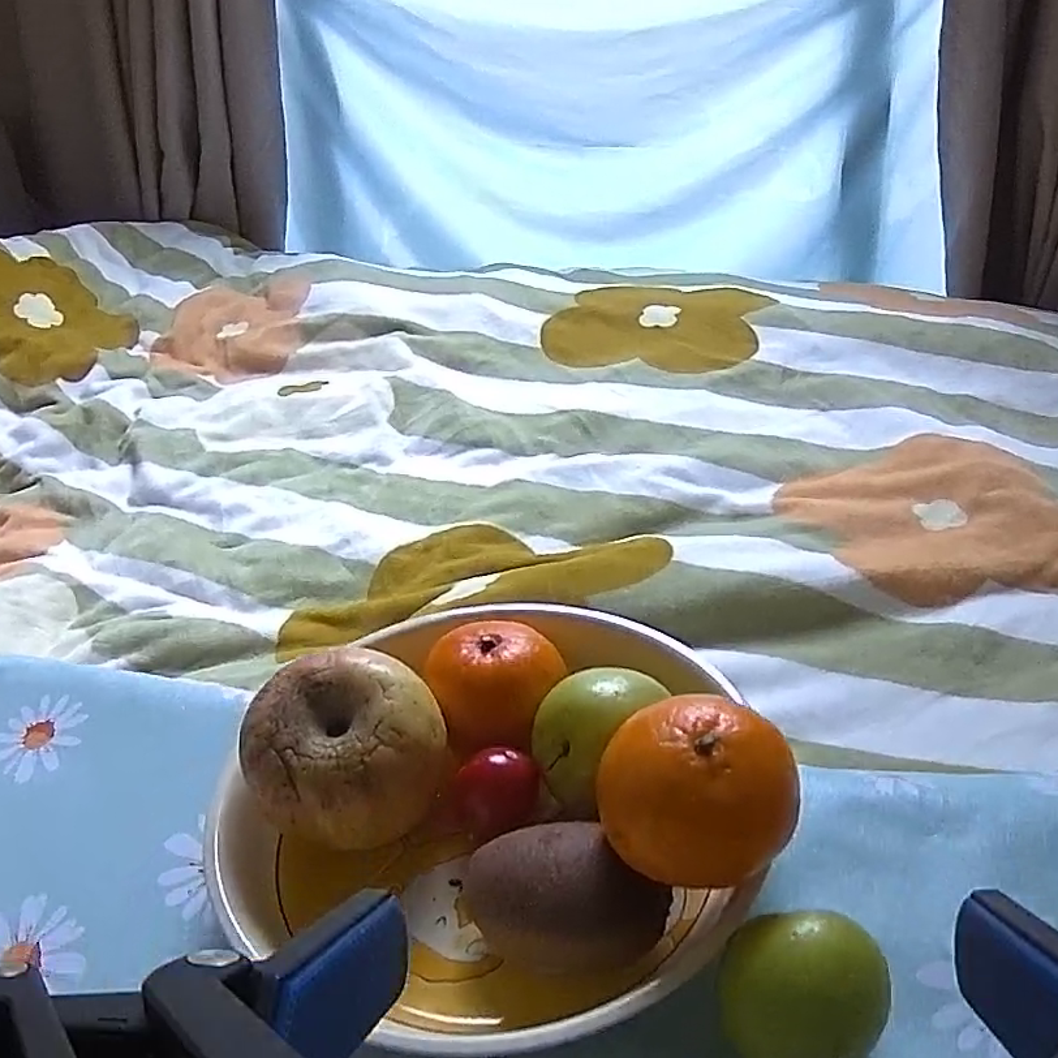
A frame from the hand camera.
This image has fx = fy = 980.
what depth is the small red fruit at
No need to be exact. Somewhere near 331mm.
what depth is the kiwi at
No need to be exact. Somewhere near 291mm.
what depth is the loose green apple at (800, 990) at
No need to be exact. Somewhere near 261mm.
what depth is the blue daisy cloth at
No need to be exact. Somewhere near 367mm.
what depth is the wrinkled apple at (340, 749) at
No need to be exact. Somewhere near 303mm.
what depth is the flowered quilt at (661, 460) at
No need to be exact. Somewhere near 911mm.
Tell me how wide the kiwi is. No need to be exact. That'd be about 67mm.
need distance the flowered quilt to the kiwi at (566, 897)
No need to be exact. approx 677mm
